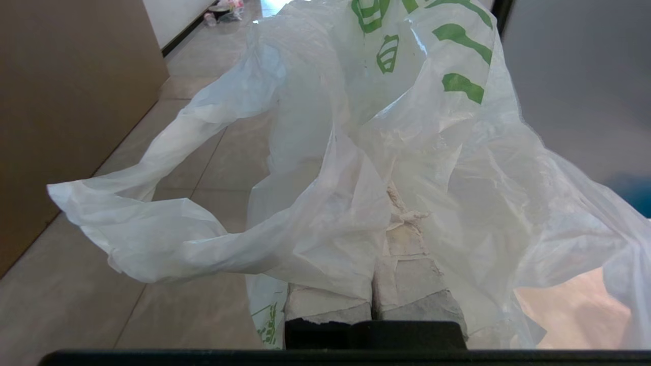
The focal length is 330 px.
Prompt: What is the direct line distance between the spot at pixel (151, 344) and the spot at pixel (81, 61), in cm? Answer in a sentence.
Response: A string stretched from the spot at pixel (151, 344) to the spot at pixel (81, 61) would measure 97.6 cm.

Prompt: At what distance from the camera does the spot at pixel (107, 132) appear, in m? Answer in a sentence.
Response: The spot at pixel (107, 132) lies at roughly 1.239 m from the camera.

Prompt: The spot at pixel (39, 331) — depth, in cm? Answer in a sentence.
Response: The distance from the camera to the spot at pixel (39, 331) is 77.0 cm.

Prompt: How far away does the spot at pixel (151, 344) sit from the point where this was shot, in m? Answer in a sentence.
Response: From where the picture was taken, the spot at pixel (151, 344) is about 0.740 m away.

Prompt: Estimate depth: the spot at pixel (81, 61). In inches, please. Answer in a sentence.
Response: In this image, the depth of the spot at pixel (81, 61) is roughly 44.0 in.

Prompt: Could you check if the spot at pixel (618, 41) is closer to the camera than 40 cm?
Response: no

